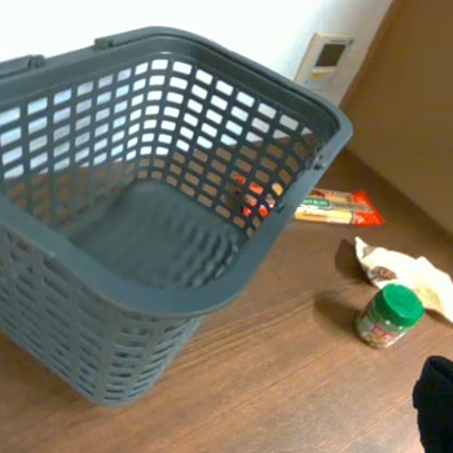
Which do you think is wider in real life, the jar or the basket at pixel (126, 155)?
Answer:
The basket.
Ignoring left and right, is the basket at pixel (126, 155) up or down from the jar in the picture?
Answer:
Up.
The basket at pixel (126, 155) is where the jar has to end up. Which way does it move, left or right?
Answer:
Left.
